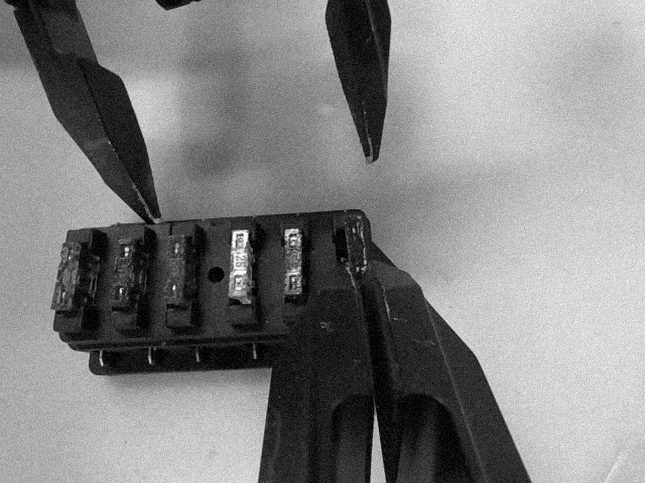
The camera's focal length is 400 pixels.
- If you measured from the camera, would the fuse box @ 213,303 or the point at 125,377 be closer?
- Of the fuse box @ 213,303 and the point at 125,377, the lower depth value goes to the fuse box @ 213,303.
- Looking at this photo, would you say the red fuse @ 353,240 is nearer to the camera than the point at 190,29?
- Yes.
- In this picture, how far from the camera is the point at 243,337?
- From the lens, the point at 243,337 is about 0.107 metres away.
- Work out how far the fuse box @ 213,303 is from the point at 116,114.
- From the fuse box @ 213,303 to the point at 116,114 it is 0.064 metres.
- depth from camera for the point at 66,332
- In this image, the depth of the point at 66,332 is roughly 0.107 metres.
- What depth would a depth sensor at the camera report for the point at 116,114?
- The distance from the camera to the point at 116,114 is 0.116 metres.
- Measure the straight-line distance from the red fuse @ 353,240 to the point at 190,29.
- Measured point to point, the red fuse @ 353,240 and the point at 190,29 are 0.136 metres apart.
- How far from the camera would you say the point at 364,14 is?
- The point at 364,14 has a depth from the camera of 0.115 metres.
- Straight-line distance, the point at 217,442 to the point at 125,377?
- Between the point at 217,442 and the point at 125,377, the distance is 0.038 metres.
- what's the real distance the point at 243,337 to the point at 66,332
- Measured in 3D, the distance from the point at 243,337 to the point at 66,332 is 0.049 metres.
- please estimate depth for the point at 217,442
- The point at 217,442 is at a depth of 0.123 metres.
